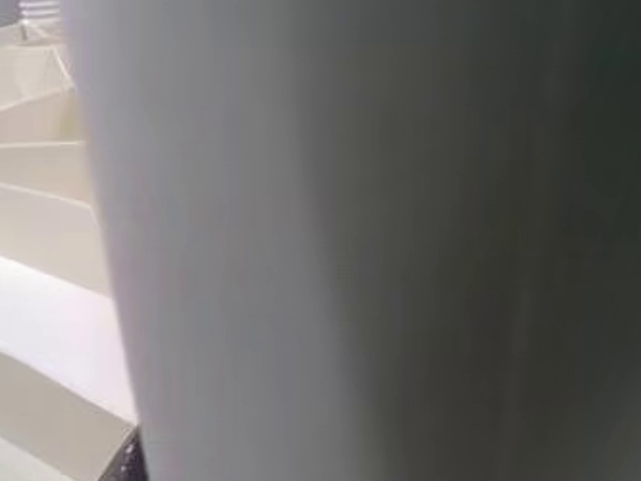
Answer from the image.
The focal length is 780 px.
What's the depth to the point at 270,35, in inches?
1.9 in.
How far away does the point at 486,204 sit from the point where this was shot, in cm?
4.6 cm.
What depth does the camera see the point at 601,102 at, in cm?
4.4 cm.
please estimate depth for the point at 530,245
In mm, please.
47 mm.
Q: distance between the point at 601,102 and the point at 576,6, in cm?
0.5 cm.
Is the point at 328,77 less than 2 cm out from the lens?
No.
